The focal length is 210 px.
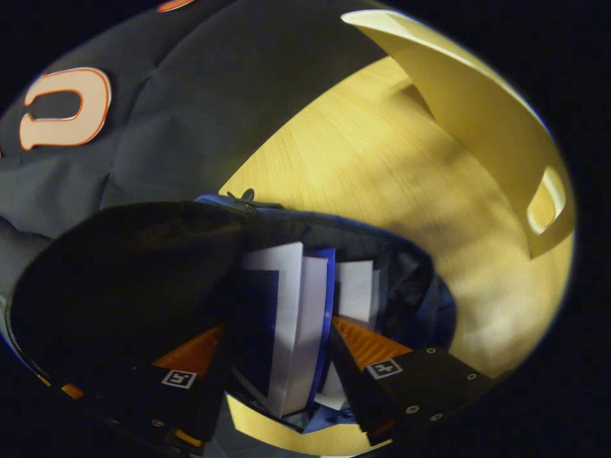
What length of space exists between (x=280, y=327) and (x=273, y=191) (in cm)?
31.5

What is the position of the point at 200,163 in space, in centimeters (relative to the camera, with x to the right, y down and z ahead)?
(-25.1, -18.7, 43.2)

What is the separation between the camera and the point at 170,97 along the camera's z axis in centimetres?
23.1

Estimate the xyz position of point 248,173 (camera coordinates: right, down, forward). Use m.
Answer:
(-0.132, -0.151, 0.459)

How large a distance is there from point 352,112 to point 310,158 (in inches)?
4.96

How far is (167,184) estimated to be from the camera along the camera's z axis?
1.450 ft

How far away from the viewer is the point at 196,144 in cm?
37.2

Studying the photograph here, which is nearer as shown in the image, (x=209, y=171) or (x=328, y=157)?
(x=328, y=157)

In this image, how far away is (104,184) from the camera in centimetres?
31.4

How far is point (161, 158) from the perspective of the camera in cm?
36.3

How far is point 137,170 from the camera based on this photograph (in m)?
0.350

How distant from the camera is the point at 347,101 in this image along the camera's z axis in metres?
0.309

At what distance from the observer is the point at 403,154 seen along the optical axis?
8.76 inches

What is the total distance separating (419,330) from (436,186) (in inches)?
6.54

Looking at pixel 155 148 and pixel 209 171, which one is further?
pixel 209 171

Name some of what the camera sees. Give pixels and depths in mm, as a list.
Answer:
- book [298,318]: 106 mm

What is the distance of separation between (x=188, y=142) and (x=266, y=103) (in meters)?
0.197
